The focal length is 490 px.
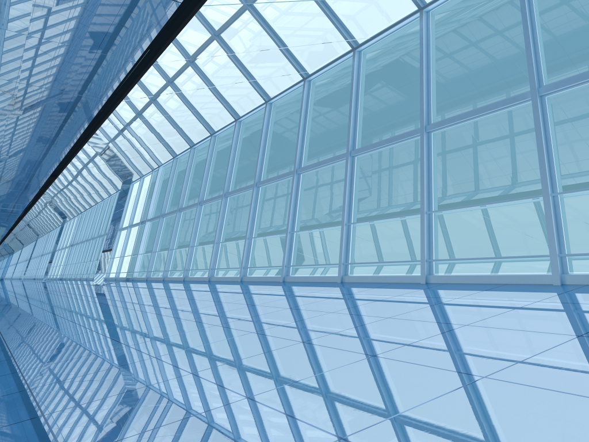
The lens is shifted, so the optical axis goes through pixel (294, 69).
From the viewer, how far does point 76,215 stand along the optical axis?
120 feet

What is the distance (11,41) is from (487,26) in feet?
195

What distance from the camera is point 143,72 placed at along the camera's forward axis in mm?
7723

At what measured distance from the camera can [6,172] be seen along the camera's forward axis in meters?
14.8

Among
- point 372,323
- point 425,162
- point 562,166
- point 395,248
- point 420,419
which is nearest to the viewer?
point 420,419

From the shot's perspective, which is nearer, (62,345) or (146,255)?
(62,345)

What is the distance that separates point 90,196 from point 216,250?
48.4 feet

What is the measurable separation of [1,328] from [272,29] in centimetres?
725

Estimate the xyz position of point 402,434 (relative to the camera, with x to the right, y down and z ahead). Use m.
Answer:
(0.48, 1.62, 2.16)

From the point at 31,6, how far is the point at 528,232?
5743 cm

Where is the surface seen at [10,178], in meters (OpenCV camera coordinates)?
(-9.11, 3.49, 15.61)

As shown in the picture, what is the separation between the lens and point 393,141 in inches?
335

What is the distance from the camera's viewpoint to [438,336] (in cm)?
378

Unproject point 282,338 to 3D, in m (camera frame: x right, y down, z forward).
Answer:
(-0.12, 2.50, 4.53)

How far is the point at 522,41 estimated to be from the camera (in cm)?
5918

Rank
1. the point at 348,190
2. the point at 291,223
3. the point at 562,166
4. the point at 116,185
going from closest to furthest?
the point at 348,190 < the point at 291,223 < the point at 116,185 < the point at 562,166

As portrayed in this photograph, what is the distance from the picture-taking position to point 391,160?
48.7m

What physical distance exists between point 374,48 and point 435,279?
157 feet

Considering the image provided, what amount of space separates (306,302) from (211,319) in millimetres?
1280

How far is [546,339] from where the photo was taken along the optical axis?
10.9ft

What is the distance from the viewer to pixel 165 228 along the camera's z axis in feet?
112

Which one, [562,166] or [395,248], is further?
[562,166]

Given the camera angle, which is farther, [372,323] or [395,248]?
[395,248]
